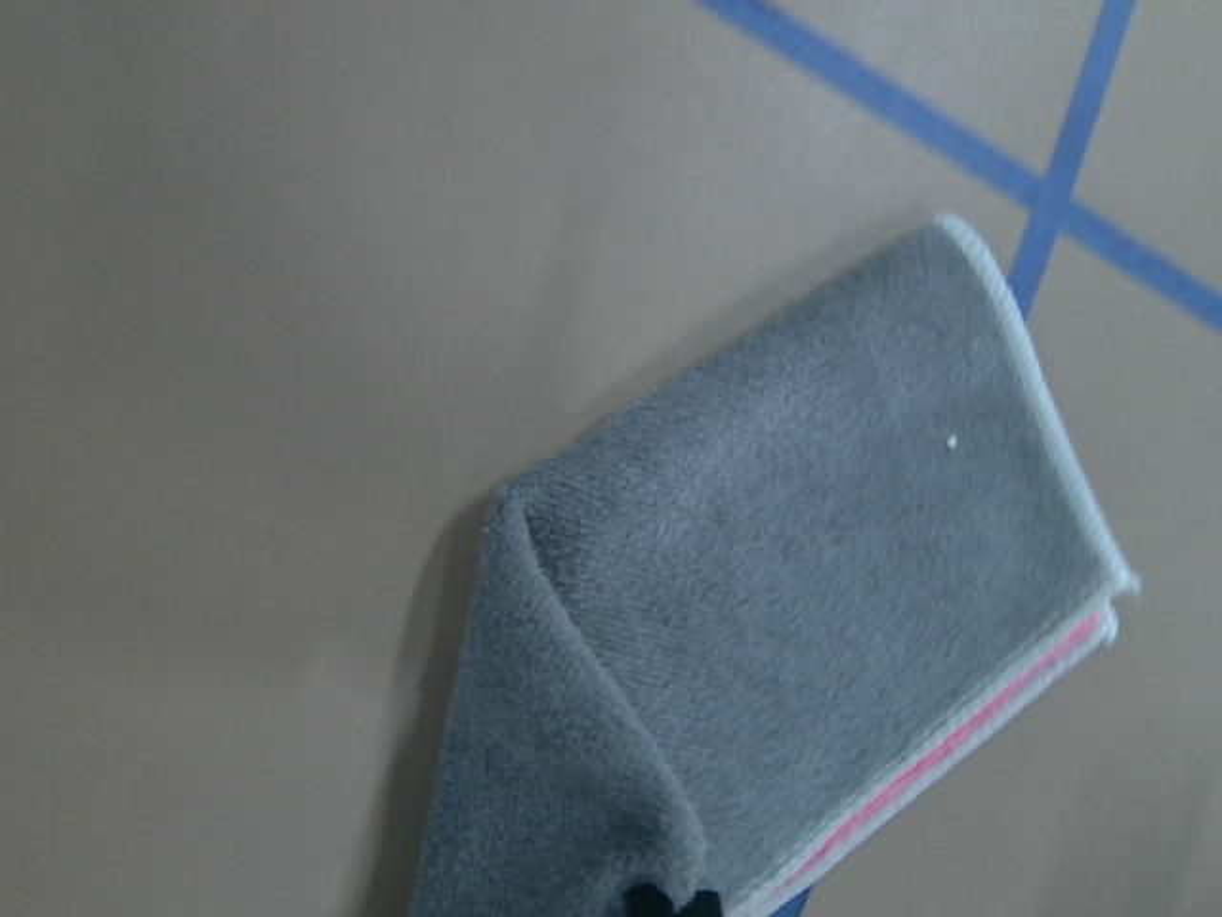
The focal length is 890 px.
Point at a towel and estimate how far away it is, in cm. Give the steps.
Location: (791, 583)
Endpoints: (428, 828), (1065, 432)
Apparent size = sqrt((1065 - 428)^2 + (828 - 432)^2) = 750 px
True size ≈ 19.0 cm
Distance = focal length * true size / apparent size = 890 * 19.0 / 750 = 22.5 cm
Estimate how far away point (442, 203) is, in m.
0.200
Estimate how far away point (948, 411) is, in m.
0.231
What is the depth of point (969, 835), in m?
0.241
